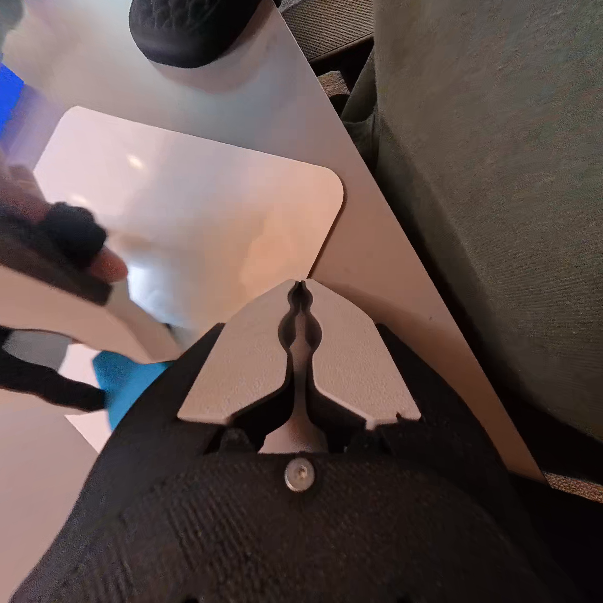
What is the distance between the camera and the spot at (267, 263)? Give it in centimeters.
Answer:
15.8
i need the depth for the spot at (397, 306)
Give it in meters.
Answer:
0.131
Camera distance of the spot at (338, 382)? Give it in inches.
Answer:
2.9
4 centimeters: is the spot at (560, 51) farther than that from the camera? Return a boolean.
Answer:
true
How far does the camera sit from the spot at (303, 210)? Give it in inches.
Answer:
6.2
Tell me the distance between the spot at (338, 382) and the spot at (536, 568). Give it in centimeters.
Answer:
4.7
